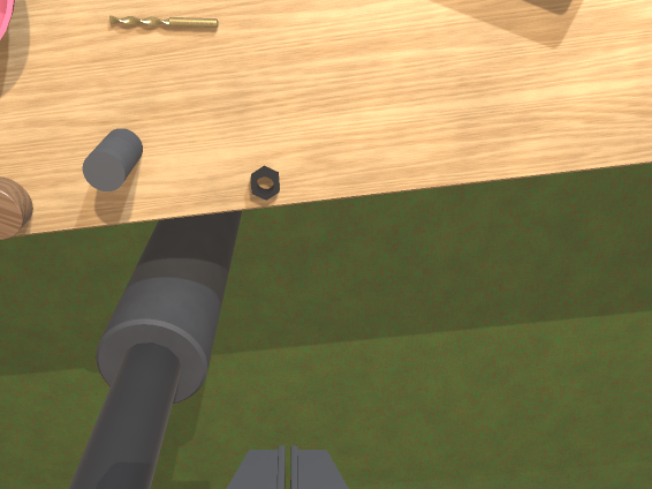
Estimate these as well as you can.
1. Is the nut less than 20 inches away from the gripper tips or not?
Yes.
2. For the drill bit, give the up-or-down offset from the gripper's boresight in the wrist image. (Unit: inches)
Target offset 1.7 inches up.
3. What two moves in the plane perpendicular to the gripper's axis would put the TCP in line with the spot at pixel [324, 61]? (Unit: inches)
Move 0.8 inches right and 0.7 inches up to align with the spot at pixel [324, 61].
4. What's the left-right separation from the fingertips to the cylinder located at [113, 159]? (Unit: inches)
Best guess: 4.3 inches left.
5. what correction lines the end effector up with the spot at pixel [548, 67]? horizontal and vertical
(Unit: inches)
Translate 6.5 inches right and 0.6 inches up.
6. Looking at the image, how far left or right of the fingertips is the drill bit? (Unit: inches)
3.0 inches left or so.
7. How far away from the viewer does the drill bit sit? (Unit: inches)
Around 14.3 inches.
